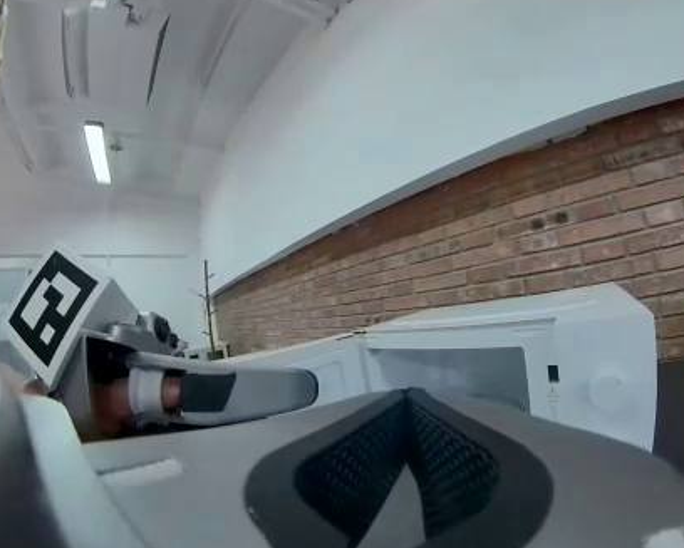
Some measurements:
Query: camera to the round knob @ x=609, y=389 distance pls
(in metres)
Result: 0.138 meters
Query: Please tell me the depth of the surface at x=418, y=119 as seen from the camera. (in metres)
Result: 0.755 meters
Query: How far does the camera sit from the surface at x=198, y=334? (in metres)
Result: 4.030 meters
Query: Which of these is closer to the viewer: the surface at x=379, y=111 or the surface at x=346, y=327?
Result: the surface at x=379, y=111
Query: What's the camera's distance to the surface at x=331, y=334? (in metres)
Result: 1.438 meters
